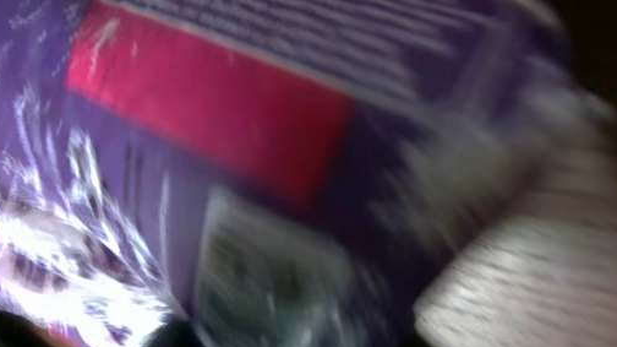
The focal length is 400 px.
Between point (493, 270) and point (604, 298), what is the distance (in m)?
0.021

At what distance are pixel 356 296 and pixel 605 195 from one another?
54mm

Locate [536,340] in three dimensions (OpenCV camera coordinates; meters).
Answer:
(0.056, 0.041, 0.103)

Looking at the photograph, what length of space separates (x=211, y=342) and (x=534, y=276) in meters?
0.074

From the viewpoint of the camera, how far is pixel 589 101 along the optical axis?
0.243ft

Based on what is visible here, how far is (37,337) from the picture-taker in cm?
40.7

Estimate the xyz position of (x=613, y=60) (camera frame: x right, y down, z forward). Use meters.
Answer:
(0.050, -0.019, 0.070)

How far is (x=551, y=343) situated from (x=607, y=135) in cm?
5.5

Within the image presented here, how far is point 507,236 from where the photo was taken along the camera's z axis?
0.093 meters

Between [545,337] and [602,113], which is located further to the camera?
[545,337]

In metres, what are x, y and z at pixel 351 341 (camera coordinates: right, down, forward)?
(0.007, 0.027, 0.064)

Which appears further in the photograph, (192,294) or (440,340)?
(440,340)

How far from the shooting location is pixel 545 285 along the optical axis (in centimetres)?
9.5

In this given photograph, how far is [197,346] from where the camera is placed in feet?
0.246

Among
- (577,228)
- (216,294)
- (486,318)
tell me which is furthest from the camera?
(486,318)

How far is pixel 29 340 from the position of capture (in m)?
0.413

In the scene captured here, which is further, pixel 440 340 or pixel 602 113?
pixel 440 340

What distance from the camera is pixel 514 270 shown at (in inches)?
3.79

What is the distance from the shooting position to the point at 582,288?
0.091 meters

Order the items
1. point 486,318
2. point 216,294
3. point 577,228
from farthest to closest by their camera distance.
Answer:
point 486,318
point 577,228
point 216,294

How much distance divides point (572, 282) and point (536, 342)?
2.2 cm

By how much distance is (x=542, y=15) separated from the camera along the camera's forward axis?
6.8 cm

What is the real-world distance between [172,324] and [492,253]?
7.4 cm
